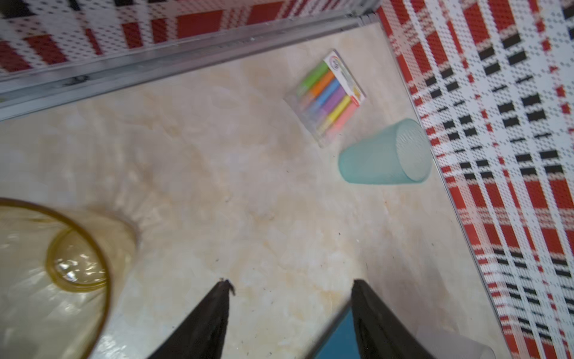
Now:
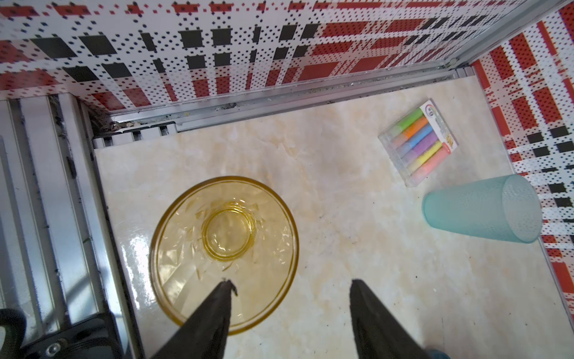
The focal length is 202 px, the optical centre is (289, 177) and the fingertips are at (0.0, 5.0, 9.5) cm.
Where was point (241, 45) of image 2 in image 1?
out of view
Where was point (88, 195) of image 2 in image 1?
out of view
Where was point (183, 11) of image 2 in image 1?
out of view
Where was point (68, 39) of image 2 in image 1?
out of view
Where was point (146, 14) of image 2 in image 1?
out of view
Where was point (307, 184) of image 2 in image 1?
[203, 167]
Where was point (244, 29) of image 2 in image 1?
out of view
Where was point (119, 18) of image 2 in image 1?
out of view
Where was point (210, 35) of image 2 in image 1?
out of view
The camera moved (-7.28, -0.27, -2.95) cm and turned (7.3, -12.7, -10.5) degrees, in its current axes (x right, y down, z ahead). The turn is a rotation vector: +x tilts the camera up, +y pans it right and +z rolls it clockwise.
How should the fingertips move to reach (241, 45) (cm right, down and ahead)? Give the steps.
In image 1: out of view, so can't triangulate
Depth by eye ≈ 23.8 cm
Right of the camera ≈ -5.7 cm
Down from the camera ≈ -14.6 cm
Offset = (right, down, depth) − fingertips = (-5.7, -14.6, 23.8) − (0.0, 5.0, 9.5) = (-5.7, -19.6, 14.3) cm
Would the fingertips close on that exact spot? no
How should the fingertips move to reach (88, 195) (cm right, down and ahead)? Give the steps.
In image 1: out of view, so can't triangulate
Depth by eye ≈ 21.2 cm
Right of the camera = (x − centre x) × depth / focal length = (88 − 289) × 21.2 / 202 = -21.1 cm
Down from the camera = (y − centre y) × depth / focal length = (195 − 177) × 21.2 / 202 = 1.9 cm
Offset = (right, down, depth) − fingertips = (-21.1, 1.9, 21.2) − (0.0, 5.0, 9.5) = (-21.1, -3.1, 11.7) cm
Would the fingertips close on that exact spot? no
